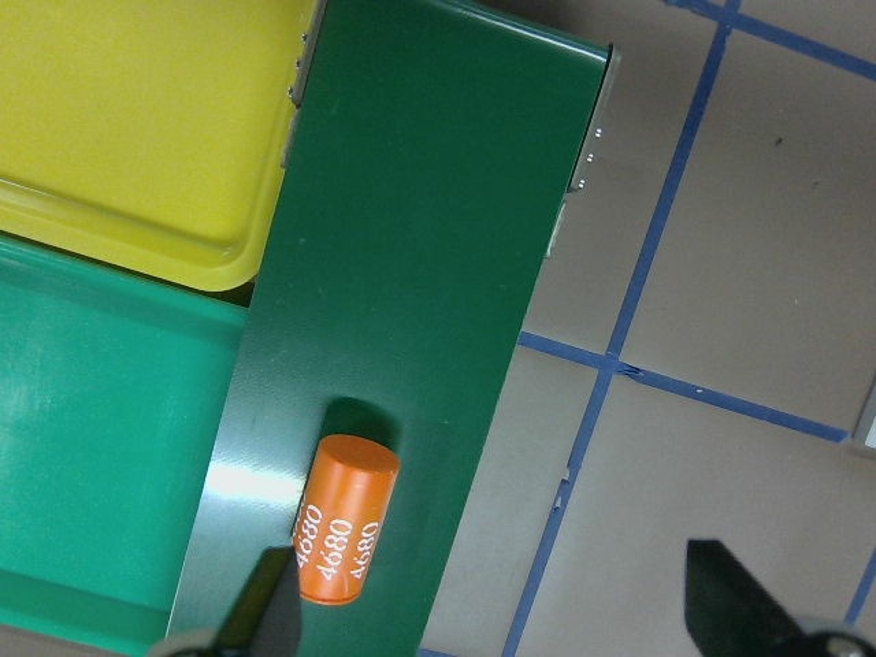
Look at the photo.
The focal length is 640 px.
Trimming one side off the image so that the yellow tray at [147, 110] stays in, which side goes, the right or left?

Right.

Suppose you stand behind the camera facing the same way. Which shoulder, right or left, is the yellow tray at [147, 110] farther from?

Right.

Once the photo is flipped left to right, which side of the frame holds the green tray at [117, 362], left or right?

Right.

